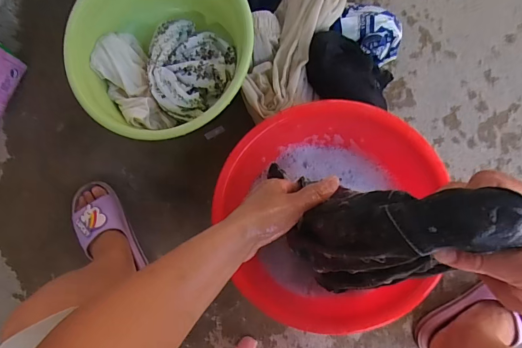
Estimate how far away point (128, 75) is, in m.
0.70
